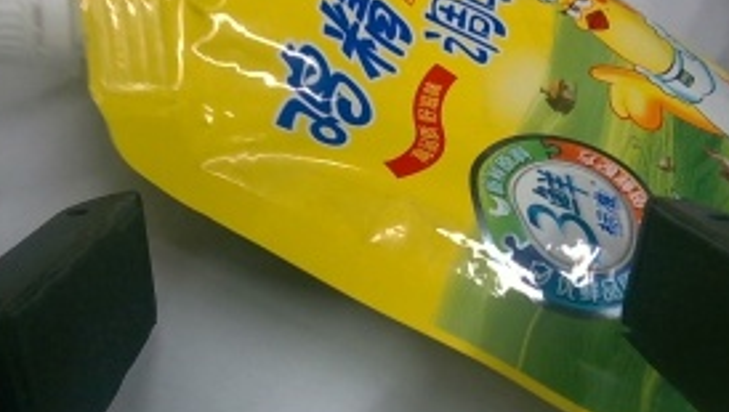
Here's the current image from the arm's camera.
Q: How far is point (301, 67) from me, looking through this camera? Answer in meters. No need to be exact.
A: Estimated at 0.12 meters.
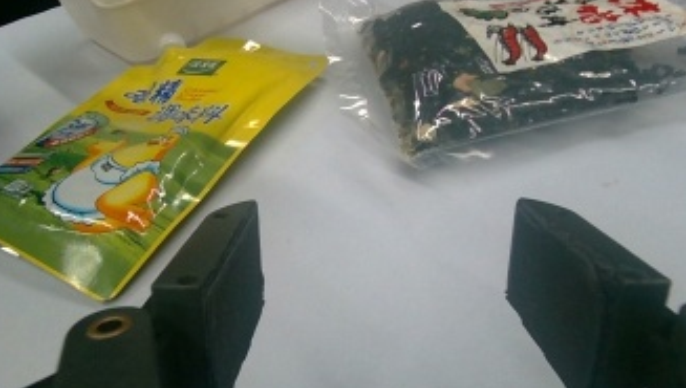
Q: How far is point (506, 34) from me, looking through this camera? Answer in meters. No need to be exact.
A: Estimated at 0.26 meters.
